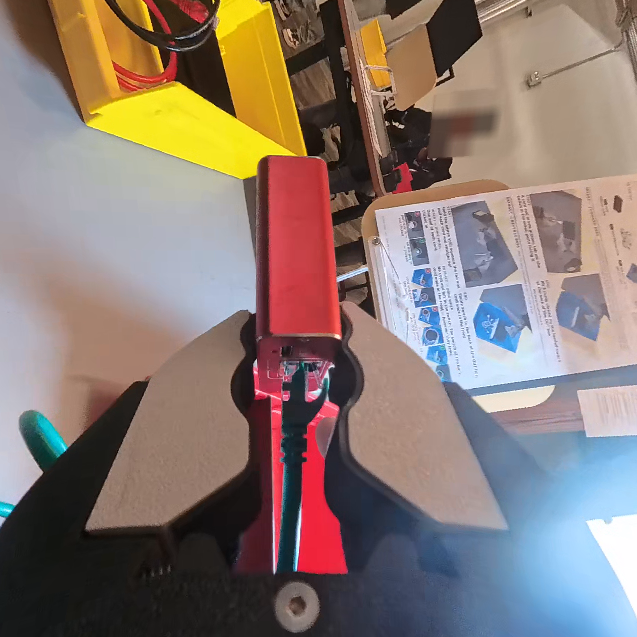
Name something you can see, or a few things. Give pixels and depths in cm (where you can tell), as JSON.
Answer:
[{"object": "wooden board", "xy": [385, 205], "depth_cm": 59.4}, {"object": "green ethernet cord", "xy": [293, 464]}, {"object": "red switch", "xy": [293, 249], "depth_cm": 11.3}, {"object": "red bin", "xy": [315, 524], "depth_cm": 44.9}]

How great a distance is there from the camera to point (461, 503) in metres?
0.066

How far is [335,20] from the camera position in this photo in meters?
2.084

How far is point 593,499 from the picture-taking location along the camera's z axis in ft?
1.816

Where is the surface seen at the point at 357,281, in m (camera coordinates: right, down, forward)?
(0.317, -0.301, 3.297)

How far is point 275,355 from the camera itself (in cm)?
10.9

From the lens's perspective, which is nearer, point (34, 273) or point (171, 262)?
point (34, 273)

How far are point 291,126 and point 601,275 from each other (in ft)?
1.636

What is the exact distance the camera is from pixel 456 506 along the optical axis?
6.5cm

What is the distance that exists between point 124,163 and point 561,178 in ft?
16.218

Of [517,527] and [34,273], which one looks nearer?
[517,527]

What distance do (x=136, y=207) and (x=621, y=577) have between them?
0.753 meters

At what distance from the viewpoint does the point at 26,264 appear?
25.0 centimetres

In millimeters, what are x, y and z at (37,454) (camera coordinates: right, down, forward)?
(-105, 51, 133)

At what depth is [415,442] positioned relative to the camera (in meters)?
0.078

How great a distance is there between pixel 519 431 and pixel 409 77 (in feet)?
7.033

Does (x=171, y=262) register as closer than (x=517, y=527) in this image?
No

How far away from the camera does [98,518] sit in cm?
6.0
